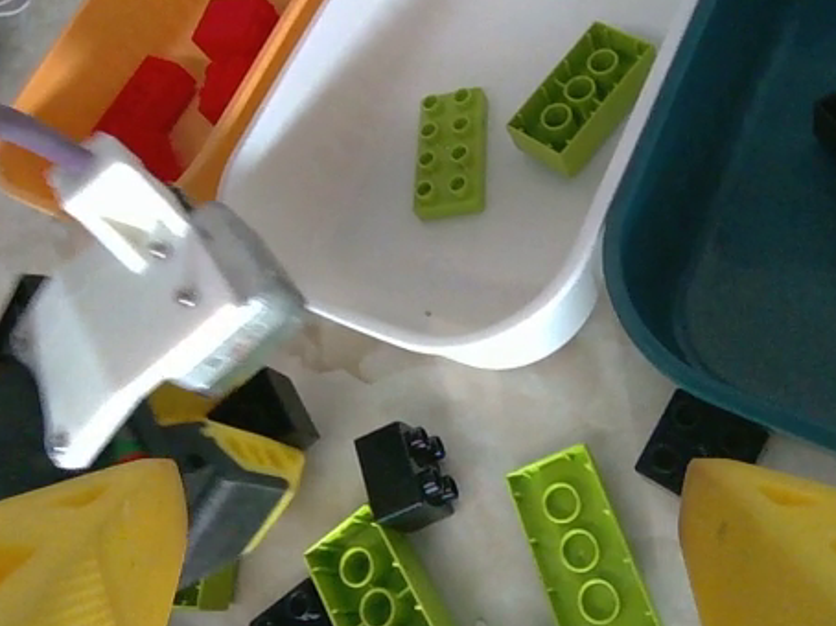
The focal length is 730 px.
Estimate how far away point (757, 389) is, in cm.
24.7
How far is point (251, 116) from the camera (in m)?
0.34
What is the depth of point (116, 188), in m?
0.17
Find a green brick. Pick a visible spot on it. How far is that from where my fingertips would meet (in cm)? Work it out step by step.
Where the fingertips would meet: pixel (434, 496), depth ≈ 9.3 cm
Green brick: pixel (599, 597), depth ≈ 23.1 cm
Forward = object depth - fingertip depth = 23.1 - 9.3 = 13.8 cm
Right of the fingertips ≈ 5.4 cm
Down from the fingertips ≈ 8.5 cm
Total distance = √(forward² + right² + down²) = √(13.8² + 5.4² + 8.5²) = 17.1 cm
